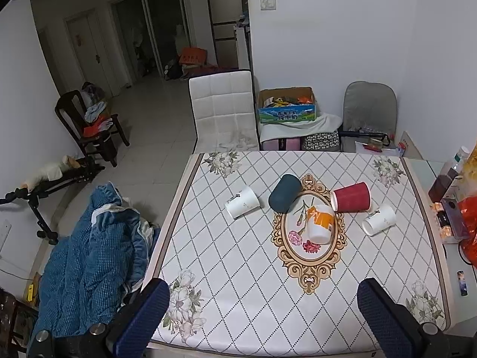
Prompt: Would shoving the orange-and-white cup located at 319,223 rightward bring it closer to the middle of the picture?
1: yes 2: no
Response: 2

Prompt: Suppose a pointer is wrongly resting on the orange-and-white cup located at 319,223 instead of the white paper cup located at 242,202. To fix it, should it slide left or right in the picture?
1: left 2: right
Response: 1

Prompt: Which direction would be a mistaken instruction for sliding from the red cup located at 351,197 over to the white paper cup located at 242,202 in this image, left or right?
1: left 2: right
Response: 2

